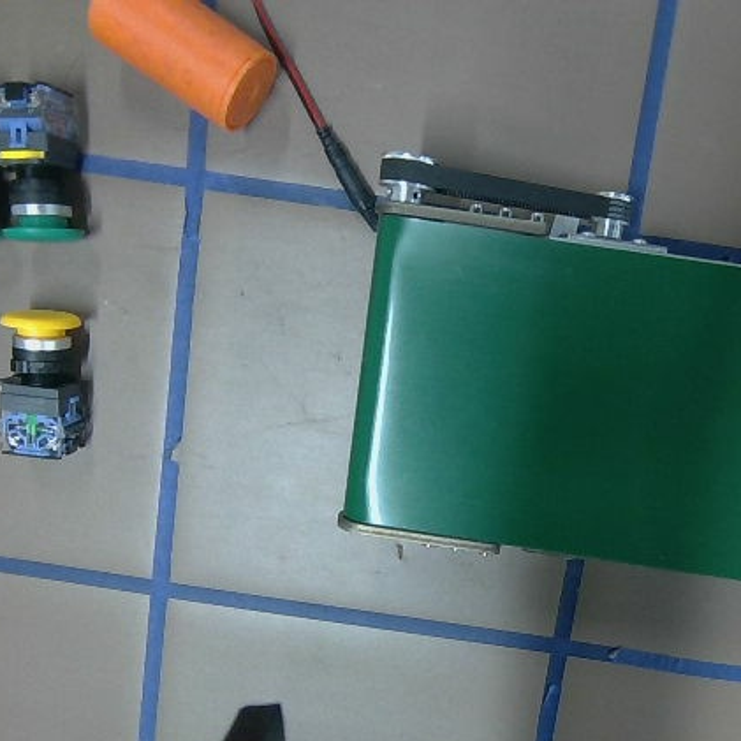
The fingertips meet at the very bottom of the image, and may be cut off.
lateral correction for the plain orange cylinder ... left
L/R offset from the gripper to the yellow cap @ [30, 324] (centimetres) ... left 24.4
the plain orange cylinder vertical alignment error from the gripper axis, hand camera (centimetres) ... up 21.4
tool tip to the yellow cap @ [30, 324] along axis (centimetres) ... 27.9
the plain orange cylinder ahead of fingertips along the gripper's axis (centimetres) ... 25.8
